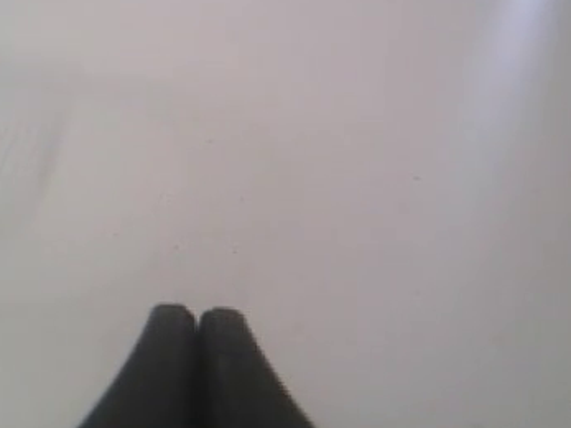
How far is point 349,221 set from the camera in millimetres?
398

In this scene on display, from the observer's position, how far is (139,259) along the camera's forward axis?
363 millimetres

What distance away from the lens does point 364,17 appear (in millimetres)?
584

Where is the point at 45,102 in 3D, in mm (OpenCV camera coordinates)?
(-140, -64, 458)

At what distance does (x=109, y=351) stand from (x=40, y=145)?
0.496 feet

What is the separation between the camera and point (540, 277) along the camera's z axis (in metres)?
0.38

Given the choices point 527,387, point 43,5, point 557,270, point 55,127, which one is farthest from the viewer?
point 43,5

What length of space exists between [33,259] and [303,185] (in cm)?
14.1

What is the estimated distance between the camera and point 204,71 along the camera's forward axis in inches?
19.75

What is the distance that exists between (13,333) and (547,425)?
0.20m

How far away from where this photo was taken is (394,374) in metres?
0.33

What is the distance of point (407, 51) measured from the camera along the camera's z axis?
0.55 meters

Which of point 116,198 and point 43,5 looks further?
point 43,5

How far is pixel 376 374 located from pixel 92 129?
0.692ft

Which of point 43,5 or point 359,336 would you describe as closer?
point 359,336

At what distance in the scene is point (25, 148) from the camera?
1.379 feet

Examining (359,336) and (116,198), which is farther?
(116,198)

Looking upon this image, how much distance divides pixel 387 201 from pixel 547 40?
0.24 m

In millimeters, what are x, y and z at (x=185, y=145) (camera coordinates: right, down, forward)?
(-54, -37, 436)

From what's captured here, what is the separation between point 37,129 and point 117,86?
0.210 feet

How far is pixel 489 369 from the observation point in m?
0.33

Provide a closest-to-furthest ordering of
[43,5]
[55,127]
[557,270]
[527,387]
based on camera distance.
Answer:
[527,387], [557,270], [55,127], [43,5]

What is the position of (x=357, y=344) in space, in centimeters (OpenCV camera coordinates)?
(2.8, 5.2, 33.6)
